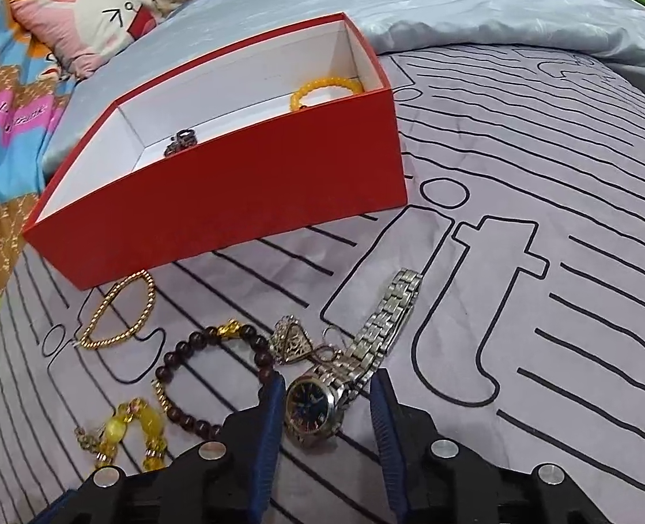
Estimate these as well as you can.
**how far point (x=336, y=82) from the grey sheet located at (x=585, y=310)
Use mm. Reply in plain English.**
A straight line from point (x=336, y=82) to the grey sheet located at (x=585, y=310) would be 260 millimetres long.

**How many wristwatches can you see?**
Just one

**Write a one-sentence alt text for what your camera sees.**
A robot gripper reaches toward a wristwatch lying among bracelets and other jewellery on a patterned bed sheet, beside an open red box.

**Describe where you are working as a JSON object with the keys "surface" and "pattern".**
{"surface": "bed with a light grey sheet", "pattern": "black lines and outlined shapes"}

